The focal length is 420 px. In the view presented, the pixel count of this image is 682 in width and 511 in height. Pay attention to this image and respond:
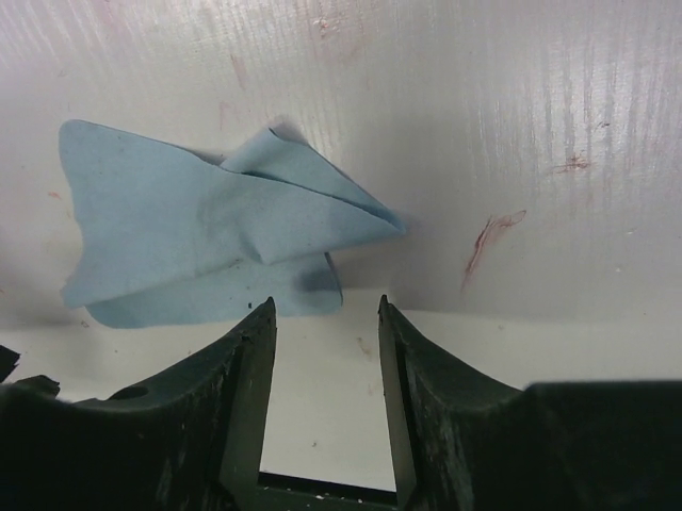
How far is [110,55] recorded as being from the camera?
129 mm

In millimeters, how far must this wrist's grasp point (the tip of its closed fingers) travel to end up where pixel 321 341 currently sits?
31

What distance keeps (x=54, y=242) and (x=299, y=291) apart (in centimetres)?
11.6

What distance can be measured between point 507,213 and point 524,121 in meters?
0.027

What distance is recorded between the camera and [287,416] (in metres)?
0.212

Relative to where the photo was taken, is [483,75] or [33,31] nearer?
[483,75]

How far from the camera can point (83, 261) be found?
18.6cm

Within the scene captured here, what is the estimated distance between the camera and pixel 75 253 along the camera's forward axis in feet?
0.606

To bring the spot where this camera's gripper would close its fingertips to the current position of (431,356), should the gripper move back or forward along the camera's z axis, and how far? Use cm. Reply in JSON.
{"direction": "back", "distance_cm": 5.4}

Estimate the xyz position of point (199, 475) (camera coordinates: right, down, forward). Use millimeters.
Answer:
(-24, 37, 70)

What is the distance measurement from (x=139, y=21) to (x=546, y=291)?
15.0 cm

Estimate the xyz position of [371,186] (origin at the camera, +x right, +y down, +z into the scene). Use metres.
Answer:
(0.009, -0.022, 0.131)

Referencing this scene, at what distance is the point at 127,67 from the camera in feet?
0.426

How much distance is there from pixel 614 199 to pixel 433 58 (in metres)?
0.063

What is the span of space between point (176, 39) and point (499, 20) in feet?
0.293

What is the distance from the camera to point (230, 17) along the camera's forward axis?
0.114 meters

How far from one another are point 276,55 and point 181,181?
0.185ft

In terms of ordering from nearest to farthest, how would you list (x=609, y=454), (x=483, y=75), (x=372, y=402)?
(x=609, y=454)
(x=483, y=75)
(x=372, y=402)

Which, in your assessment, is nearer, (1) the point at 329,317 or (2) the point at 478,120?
(2) the point at 478,120

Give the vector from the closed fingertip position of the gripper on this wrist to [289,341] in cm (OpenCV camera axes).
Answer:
(-1.7, 1.6, 3.1)

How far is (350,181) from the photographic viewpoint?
132mm

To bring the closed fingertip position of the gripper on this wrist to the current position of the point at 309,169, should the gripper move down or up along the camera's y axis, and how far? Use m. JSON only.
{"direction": "up", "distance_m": 0.048}

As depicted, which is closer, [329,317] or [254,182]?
[254,182]

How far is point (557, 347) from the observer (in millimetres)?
146

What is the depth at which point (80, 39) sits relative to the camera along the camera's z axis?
12.9cm

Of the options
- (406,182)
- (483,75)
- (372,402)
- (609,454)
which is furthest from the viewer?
(372,402)

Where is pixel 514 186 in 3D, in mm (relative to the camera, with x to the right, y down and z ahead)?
(49, -20, 120)
